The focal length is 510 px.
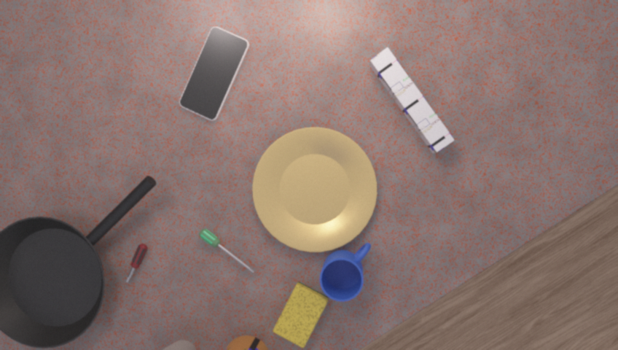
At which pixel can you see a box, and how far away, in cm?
[410, 100], 86.0 cm

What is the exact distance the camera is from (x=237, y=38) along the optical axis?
0.923m

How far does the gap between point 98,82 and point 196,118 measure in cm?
20.0

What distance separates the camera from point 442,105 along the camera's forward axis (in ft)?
2.953

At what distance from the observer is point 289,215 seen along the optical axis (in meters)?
0.925

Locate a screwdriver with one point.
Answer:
(216, 243)

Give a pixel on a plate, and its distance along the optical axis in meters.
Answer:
[314,189], 0.921 meters

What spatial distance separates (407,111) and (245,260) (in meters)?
0.392

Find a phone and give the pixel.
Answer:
(214, 73)

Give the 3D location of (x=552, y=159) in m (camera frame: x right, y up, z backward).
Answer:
(0.420, 0.027, -0.885)

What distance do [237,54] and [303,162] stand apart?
0.751ft

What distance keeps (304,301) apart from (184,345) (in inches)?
9.14

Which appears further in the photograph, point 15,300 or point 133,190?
point 15,300

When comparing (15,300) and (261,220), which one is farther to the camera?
(15,300)

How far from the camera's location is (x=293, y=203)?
925 millimetres

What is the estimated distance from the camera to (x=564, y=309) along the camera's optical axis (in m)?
1.616

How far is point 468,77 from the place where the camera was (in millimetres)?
895

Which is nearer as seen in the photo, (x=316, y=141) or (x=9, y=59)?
(x=316, y=141)

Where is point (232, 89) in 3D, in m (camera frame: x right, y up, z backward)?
(-0.140, 0.156, -0.934)

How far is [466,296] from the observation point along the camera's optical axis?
64.69 inches

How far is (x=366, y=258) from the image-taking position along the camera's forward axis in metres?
0.919
